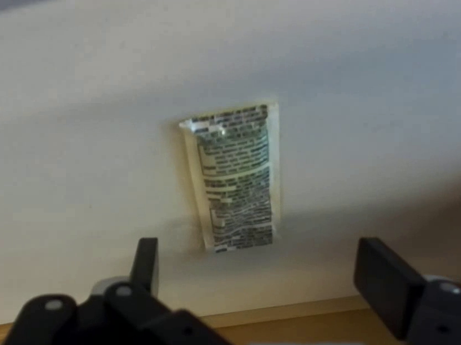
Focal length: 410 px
In this image, the depth of the sachet is roughly 0.167 m.
The sachet has a width of 0.036 m.
